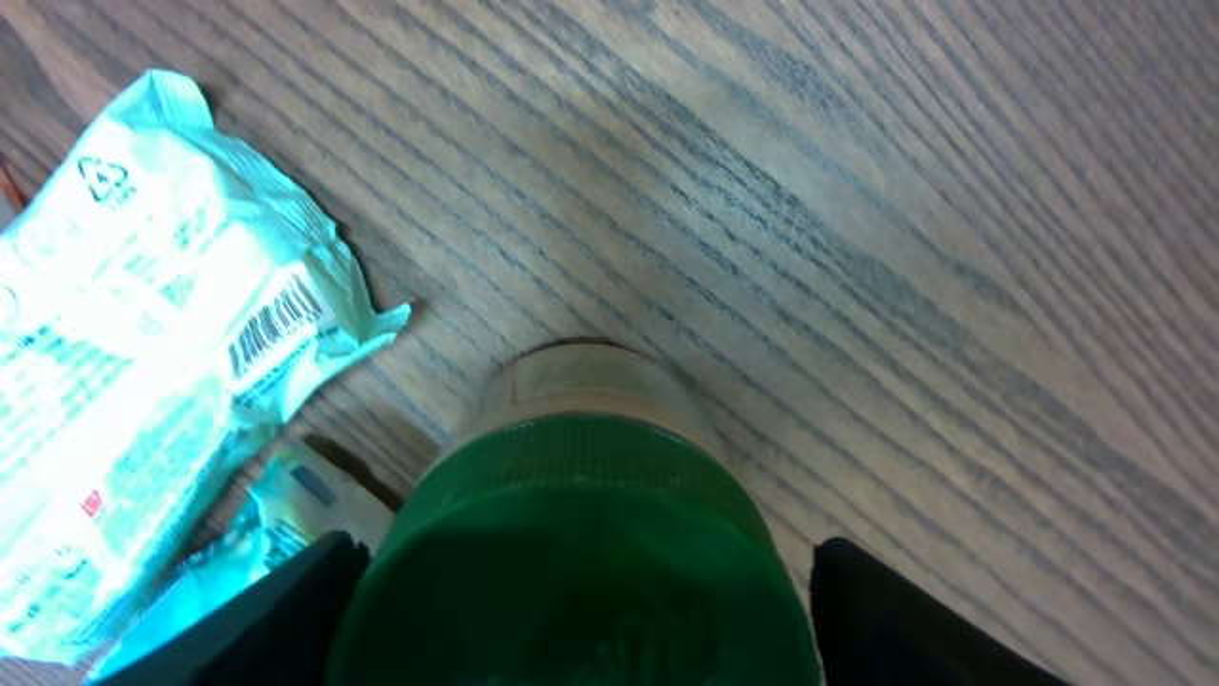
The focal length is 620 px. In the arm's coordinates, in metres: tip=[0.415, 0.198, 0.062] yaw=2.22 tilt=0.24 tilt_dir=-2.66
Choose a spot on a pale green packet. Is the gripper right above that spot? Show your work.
Pale green packet: at (187, 313)
Going straight down, the gripper lands at: (602, 567)
Error right in the picture ≈ -0.089 m
Error up in the picture ≈ 0.031 m
Picture right, in the arm's axes = (cos(yaw), sin(yaw)) = (cos(2.22), sin(2.22)) = (-0.605, 0.797)
Picture up, in the arm's axes = (-sin(yaw), cos(yaw)) = (-0.797, -0.605)
Move = error right × picture right + error up × picture up = -0.089 × (-0.605, 0.797) + 0.031 × (-0.797, -0.605) = (0.029, -0.090) m
Goal = tip + move = (0.415, 0.198) + (0.029, -0.090) = (0.444, 0.108) m
Distance to move = √(0.029² + (-0.090)²) = 0.095 m
Lined up (within 0.02 m)? 0.095 ≥ 0.02, so no
